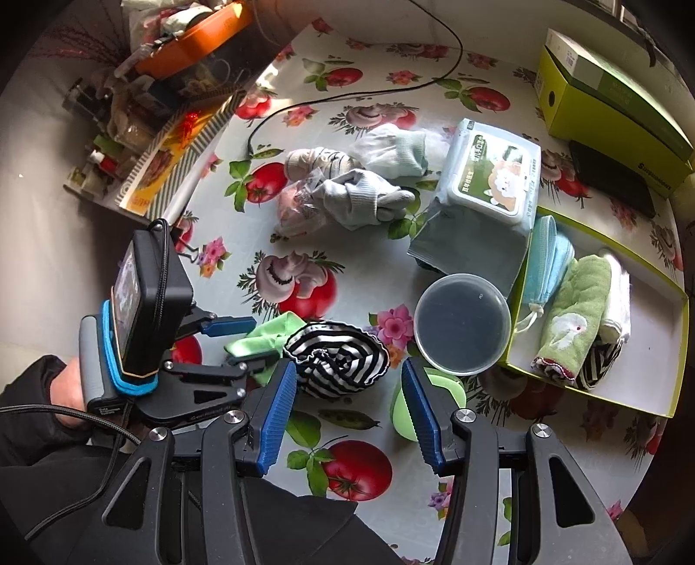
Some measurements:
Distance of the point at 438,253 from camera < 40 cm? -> yes
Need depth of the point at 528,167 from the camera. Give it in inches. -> 6.9 in
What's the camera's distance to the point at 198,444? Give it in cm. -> 6.3 cm
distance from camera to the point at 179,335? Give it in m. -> 0.207 m
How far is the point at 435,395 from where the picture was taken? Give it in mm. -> 89 mm
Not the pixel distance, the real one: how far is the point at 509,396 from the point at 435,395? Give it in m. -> 0.165 m
